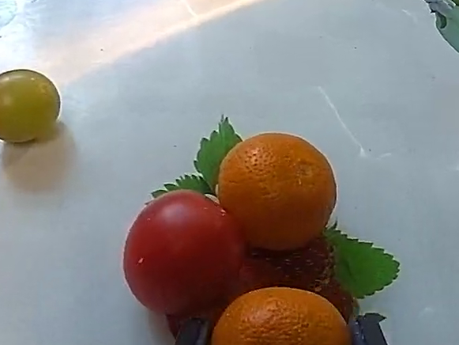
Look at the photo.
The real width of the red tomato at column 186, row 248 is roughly 3.1cm.
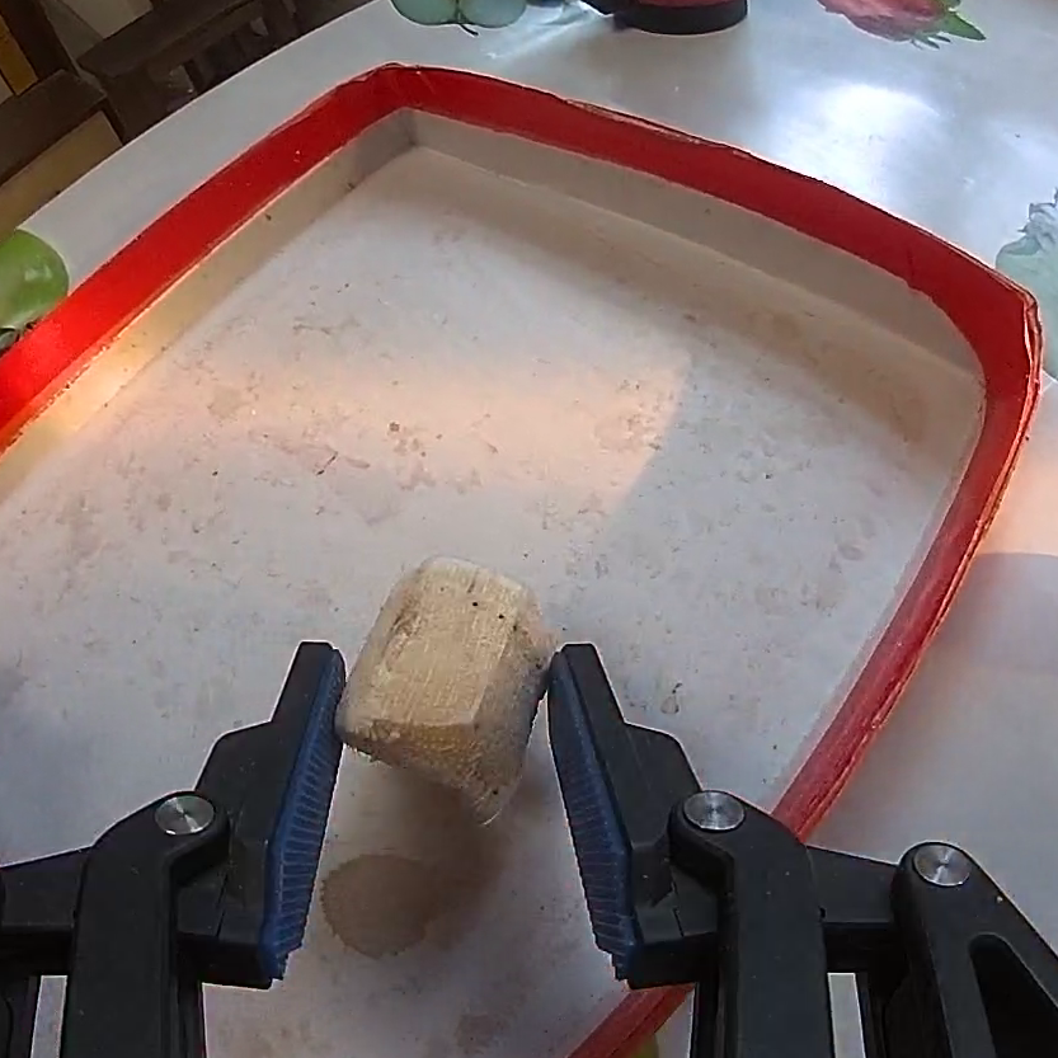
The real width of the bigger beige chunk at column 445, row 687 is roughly 2.8cm.
